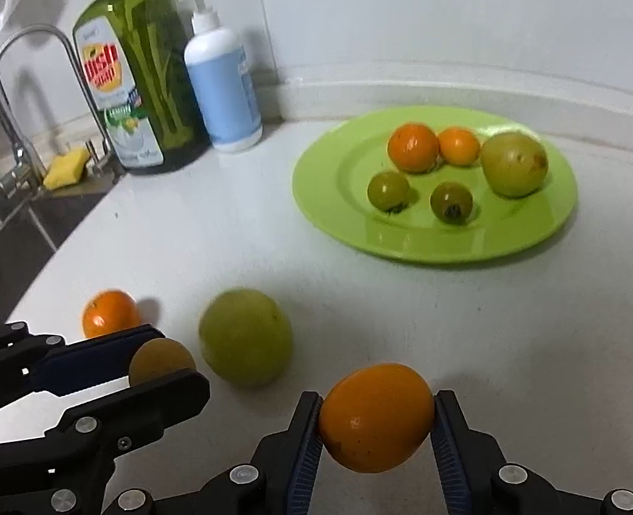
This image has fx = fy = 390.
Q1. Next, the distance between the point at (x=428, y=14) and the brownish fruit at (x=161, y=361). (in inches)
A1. 14.4 inches

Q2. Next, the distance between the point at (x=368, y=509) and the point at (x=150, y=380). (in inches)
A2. 4.1 inches

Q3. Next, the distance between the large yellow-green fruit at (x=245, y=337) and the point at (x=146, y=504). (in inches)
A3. 4.4 inches

